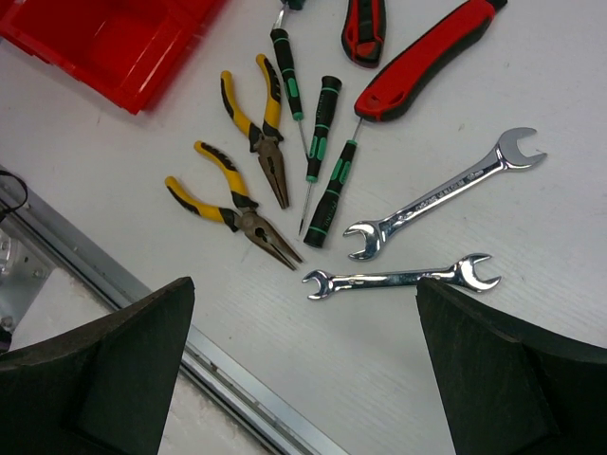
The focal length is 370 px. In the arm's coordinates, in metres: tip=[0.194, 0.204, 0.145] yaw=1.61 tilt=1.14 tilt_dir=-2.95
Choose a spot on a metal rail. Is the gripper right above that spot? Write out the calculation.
Metal rail: at (236, 378)
Spot straight below the gripper: (368, 311)
Gap right in the picture ≈ -0.114 m
Gap up in the picture ≈ -0.054 m
Picture right, in the arm's axes = (cos(yaw), sin(yaw)) = (cos(1.61), sin(1.61)) = (-0.039, 0.999)
Picture up, in the arm's axes = (-sin(yaw), cos(yaw)) = (-0.999, -0.039)
Move = gap right * picture right + gap up * picture up = -0.114 * (-0.039, 0.999) + (-0.054) * (-0.999, -0.039) = (0.058, -0.112) m
Target = tip + move = (0.194, 0.204) + (0.058, -0.112) = (0.252, 0.092) m
Length of the move = sqrt(0.058^2 + (-0.112)^2) = 0.126 m
Lined up (within 0.02 m)? 0.126 >= 0.02, so no
